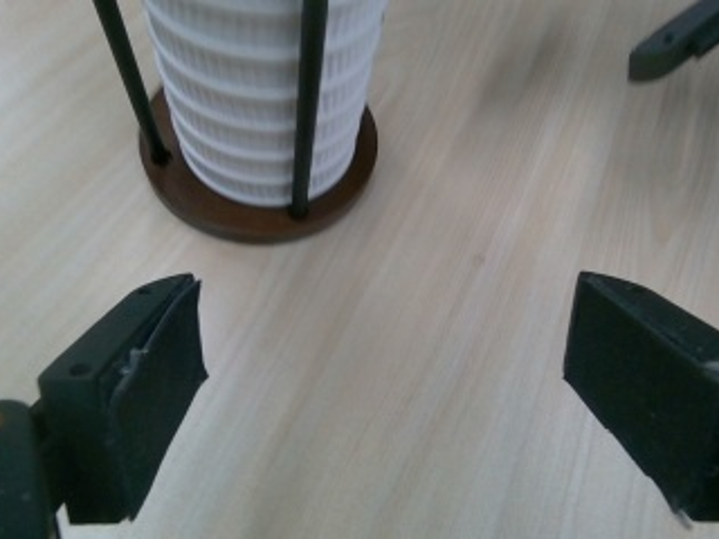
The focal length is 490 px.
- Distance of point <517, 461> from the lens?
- Approximately 0.188 metres
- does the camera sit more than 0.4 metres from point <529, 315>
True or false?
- False
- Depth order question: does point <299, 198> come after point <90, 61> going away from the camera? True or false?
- False
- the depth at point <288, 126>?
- Approximately 0.161 metres
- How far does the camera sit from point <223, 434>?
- Approximately 0.173 metres
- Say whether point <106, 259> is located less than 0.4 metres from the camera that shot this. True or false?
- True
